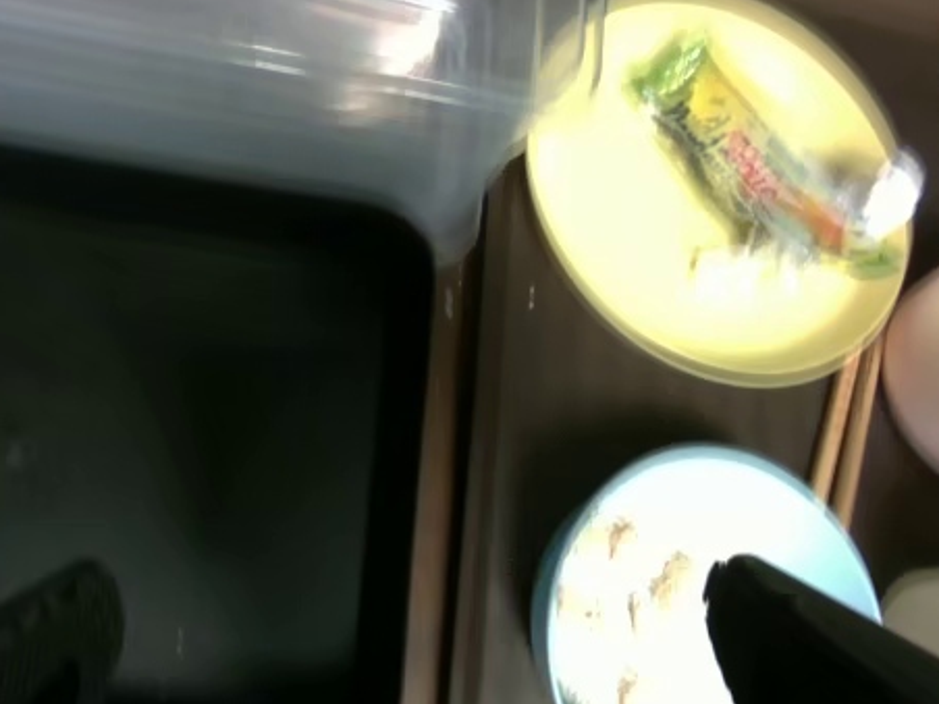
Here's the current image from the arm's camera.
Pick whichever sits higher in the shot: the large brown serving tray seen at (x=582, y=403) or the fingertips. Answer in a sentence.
In the shot, the large brown serving tray seen at (x=582, y=403) appears higher than the fingertips.
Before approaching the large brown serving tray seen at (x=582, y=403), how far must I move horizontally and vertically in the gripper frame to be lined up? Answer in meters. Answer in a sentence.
The in-plane displacement from the gripper axis to the large brown serving tray seen at (x=582, y=403) amounts to 0.070 m to the right and 0.067 m down.
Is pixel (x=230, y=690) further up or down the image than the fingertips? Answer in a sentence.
Pixel (x=230, y=690) is further down in the image.
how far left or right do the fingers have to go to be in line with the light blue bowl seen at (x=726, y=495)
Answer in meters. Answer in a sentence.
I need to move sideways to line up with the light blue bowl, and the move is 0.125 m to the right.
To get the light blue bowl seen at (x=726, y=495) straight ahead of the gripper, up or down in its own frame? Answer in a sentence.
In the gripper's own frame, the vertical direction toward the light blue bowl seen at (x=726, y=495) is down.
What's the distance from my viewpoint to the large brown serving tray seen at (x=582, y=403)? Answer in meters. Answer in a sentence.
From the lens, the large brown serving tray seen at (x=582, y=403) is about 0.275 m away.
